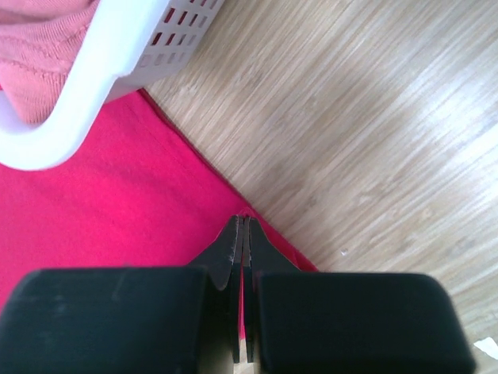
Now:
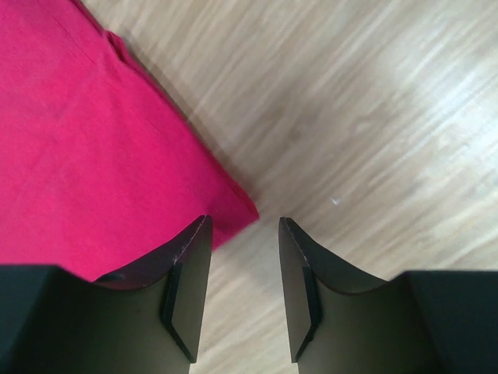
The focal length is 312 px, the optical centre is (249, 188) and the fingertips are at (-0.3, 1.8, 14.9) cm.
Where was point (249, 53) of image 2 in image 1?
[276, 140]
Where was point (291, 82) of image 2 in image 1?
[309, 162]
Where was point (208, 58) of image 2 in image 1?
[244, 141]
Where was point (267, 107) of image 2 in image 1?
[291, 180]
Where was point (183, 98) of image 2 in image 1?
[224, 168]
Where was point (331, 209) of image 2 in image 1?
[340, 258]
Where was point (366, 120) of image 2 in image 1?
[367, 195]
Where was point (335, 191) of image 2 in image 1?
[343, 245]
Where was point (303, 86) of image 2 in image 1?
[318, 167]
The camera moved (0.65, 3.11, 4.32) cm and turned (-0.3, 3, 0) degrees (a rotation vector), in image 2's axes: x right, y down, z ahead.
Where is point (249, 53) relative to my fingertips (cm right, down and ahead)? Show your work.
Same point in image 1: (276, 140)
Lens distortion: small
Without the rotation = (276, 140) rotated by (0.3, -3, 0) degrees = (260, 138)
Parallax in y = 138 − 53 = 85 px
Pixels from centre = 138 − 188 = -50 px
Depth = (focal length × move down − pixels from centre × move ahead) ÷ parallax = (312 × 3.11 − (-50) × 4.32) ÷ 85 = (970.32 − (-216)) ÷ 85 = 1186.32 ÷ 85 = 14.0 cm
Right of the camera = (x − centre x) × depth ÷ focal length = (249 − 249) × 14.0 ÷ 312 = 0.0 cm
Down from the camera = (y − centre y) × depth ÷ focal length = (53 − 188) × 14.0 ÷ 312 = -6.1 cm
Offset = (right, down, depth) − fingertips = (0.0, -6.1, 14.0) − (-0.3, 1.8, 14.9) = (0.3, -7.9, -0.9) cm
Between the fingers? no
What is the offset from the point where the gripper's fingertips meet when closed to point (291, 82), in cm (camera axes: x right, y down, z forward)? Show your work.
Same point in image 1: (309, 162)
Lens distortion: small
Without the rotation = (309, 162) rotated by (0.3, -3, 0) degrees = (292, 161)
Parallax in y = 161 − 82 = 79 px
Pixels from centre = 161 − 188 = -27 px
Depth = (focal length × move down − pixels from centre × move ahead) ÷ parallax = (312 × 3.11 − (-27) × 4.32) ÷ 79 = (970.32 − (-116.64)) ÷ 79 = 1086.96 ÷ 79 = 13.8 cm
Right of the camera = (x − centre x) × depth ÷ focal length = (291 − 249) × 13.8 ÷ 312 = 1.9 cm
Down from the camera = (y − centre y) × depth ÷ focal length = (82 − 188) × 13.8 ÷ 312 = -4.7 cm
Offset = (right, down, depth) − fingertips = (1.9, -4.7, 13.8) − (-0.3, 1.8, 14.9) = (2.2, -6.5, -1.1) cm
Between the fingers? no
